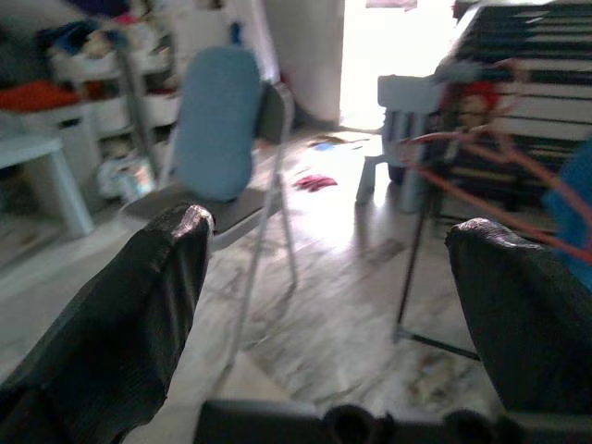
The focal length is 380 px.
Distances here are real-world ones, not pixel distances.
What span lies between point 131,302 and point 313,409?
3.3 cm

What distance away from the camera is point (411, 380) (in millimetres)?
1042

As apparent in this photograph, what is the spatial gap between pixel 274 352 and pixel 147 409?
1.13m

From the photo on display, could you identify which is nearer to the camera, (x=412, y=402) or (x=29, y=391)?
(x=29, y=391)

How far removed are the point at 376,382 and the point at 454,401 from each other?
0.20 meters

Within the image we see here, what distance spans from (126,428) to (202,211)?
0.05 m

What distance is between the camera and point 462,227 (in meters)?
0.10

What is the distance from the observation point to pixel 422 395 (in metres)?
1.00

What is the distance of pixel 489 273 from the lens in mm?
83

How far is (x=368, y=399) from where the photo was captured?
3.268 feet

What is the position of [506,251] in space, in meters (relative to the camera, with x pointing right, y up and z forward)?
(0.044, -0.006, 0.079)

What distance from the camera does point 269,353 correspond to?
1.13m

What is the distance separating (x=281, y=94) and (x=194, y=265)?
102.4 centimetres

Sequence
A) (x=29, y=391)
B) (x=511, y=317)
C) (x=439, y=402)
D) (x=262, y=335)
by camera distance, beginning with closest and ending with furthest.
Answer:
(x=29, y=391), (x=511, y=317), (x=439, y=402), (x=262, y=335)

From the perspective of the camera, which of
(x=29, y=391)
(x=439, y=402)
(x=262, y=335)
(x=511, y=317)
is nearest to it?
(x=29, y=391)

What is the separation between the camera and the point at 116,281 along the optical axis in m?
0.07

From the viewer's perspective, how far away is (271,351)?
3.742 feet

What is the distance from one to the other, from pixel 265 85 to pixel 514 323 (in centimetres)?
108.4

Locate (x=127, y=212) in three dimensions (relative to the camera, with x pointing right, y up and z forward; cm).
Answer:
(-47.4, 2.3, 106.2)

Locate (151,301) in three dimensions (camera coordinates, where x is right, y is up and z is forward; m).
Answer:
(-0.025, -0.014, 0.065)

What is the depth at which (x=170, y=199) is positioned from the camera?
1.13m

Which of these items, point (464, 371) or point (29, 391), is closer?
point (29, 391)

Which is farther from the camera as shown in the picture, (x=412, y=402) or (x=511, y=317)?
(x=412, y=402)
